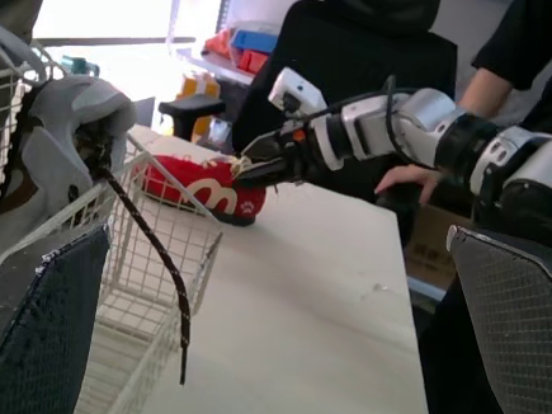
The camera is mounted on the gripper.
- How much distance separates the camera from the spot at (362, 375)?
- approx. 430 millimetres
- How much distance separates the camera from the spot at (300, 118)?
- approx. 526 millimetres
- How much distance separates the camera from the spot at (156, 343)?
- approx. 244 millimetres
- How much distance separates the camera from the spot at (78, 107)?
- approx. 259 millimetres
